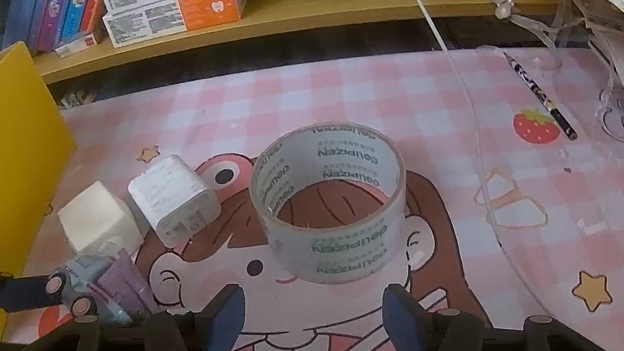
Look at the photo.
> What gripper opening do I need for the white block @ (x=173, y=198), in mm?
Approximately 42 mm
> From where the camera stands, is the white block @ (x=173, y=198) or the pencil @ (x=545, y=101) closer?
The white block
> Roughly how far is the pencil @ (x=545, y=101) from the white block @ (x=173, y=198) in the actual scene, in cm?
Approximately 28.7 cm
